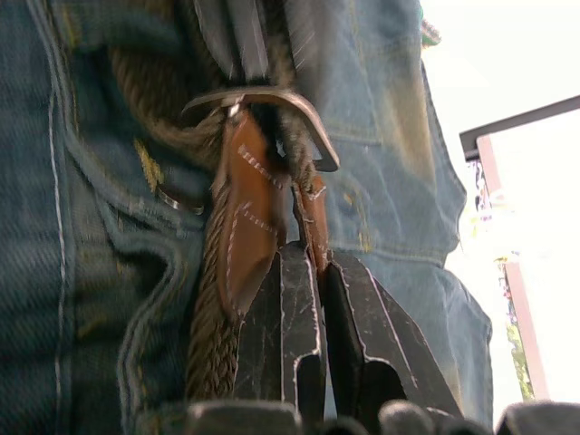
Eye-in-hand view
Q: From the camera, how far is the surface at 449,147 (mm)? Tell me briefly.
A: The depth of the surface at 449,147 is 482 mm.
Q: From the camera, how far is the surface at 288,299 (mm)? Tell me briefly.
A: The depth of the surface at 288,299 is 69 mm.
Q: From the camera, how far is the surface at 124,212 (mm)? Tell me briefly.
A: The depth of the surface at 124,212 is 98 mm.
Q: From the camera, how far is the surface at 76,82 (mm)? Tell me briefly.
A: The depth of the surface at 76,82 is 97 mm.
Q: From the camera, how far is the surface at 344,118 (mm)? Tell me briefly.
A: The depth of the surface at 344,118 is 237 mm.
